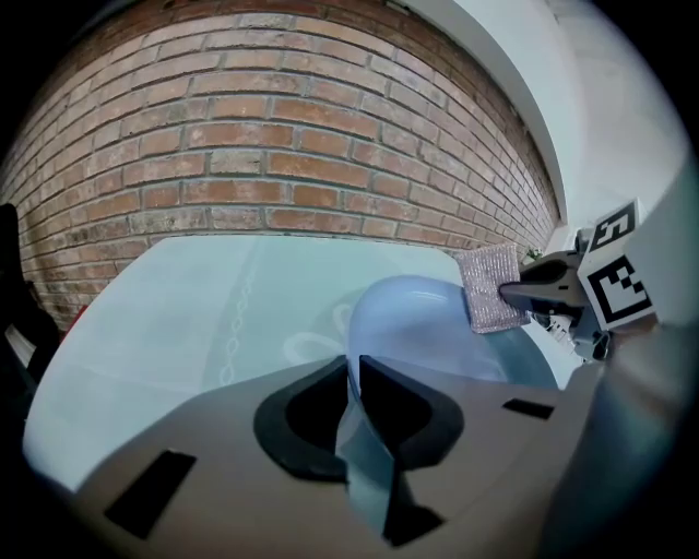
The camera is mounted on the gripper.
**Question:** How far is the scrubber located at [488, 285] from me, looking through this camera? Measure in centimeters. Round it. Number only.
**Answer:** 19

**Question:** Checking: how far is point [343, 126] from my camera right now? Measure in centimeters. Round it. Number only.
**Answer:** 28

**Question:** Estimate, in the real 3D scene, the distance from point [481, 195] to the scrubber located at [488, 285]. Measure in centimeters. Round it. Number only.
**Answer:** 56

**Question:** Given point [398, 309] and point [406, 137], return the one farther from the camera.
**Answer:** point [406, 137]

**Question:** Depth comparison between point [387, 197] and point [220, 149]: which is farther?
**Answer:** point [387, 197]

